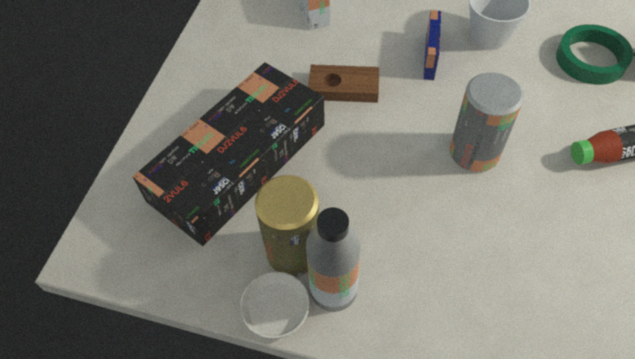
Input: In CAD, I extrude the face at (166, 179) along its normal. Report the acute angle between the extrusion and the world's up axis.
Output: 0°
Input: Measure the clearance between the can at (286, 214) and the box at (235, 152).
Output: 2.3 inches
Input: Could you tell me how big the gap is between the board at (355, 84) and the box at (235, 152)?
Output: 0.9 inches
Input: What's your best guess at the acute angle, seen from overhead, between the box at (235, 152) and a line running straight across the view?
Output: 51°
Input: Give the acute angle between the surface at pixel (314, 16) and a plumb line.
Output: 0°
